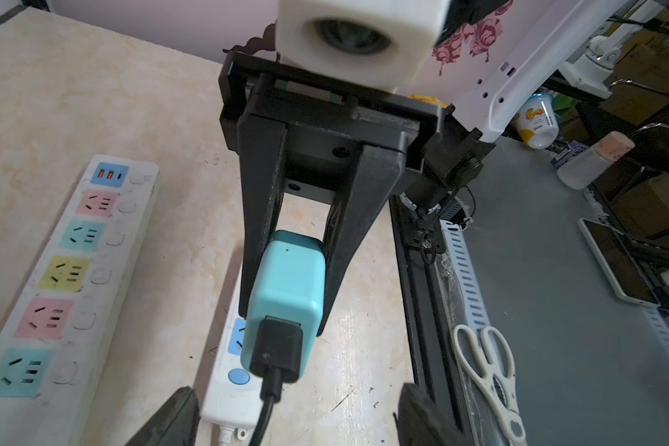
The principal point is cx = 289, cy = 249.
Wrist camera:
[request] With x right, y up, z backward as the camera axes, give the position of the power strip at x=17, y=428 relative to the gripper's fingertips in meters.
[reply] (-0.207, -0.080, -0.119)
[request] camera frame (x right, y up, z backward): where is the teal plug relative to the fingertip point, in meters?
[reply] (-0.001, 0.037, -0.008)
